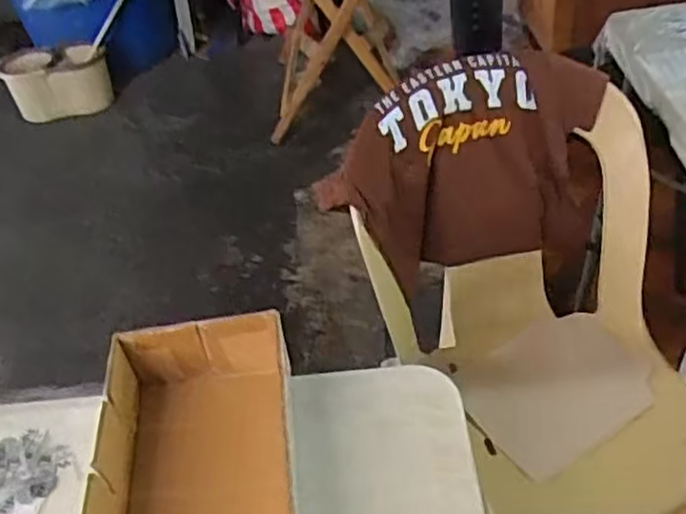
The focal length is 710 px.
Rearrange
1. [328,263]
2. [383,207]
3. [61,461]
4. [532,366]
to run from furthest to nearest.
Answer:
[328,263] → [532,366] → [383,207] → [61,461]

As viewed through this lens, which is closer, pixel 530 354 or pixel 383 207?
pixel 383 207

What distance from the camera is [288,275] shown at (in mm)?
2035

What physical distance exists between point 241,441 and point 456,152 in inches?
22.80

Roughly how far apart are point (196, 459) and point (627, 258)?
759 millimetres

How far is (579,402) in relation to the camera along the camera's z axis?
41.10 inches

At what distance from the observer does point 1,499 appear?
2.070ft

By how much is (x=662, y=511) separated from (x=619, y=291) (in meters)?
0.342

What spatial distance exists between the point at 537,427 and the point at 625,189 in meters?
0.382

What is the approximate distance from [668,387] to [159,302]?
1356 millimetres

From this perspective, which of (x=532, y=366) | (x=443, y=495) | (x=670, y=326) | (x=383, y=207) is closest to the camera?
(x=443, y=495)

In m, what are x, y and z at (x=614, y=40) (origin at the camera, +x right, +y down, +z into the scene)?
(0.451, -0.361, 1.187)

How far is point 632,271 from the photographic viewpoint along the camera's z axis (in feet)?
3.619

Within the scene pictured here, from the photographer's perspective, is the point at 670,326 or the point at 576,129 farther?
the point at 670,326

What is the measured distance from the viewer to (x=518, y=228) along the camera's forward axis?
1.152 metres

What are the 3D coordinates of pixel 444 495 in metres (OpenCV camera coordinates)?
(0.085, 0.199, 0.595)

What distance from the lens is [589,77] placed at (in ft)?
3.362

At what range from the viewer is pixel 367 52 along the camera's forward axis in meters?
2.475

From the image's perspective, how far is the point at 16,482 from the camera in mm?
642

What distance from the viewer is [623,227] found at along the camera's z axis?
110.5cm

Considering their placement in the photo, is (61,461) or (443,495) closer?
(443,495)

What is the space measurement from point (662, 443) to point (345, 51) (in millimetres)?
1998

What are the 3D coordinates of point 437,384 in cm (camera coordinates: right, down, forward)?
(9.1, 12.2, 68.4)
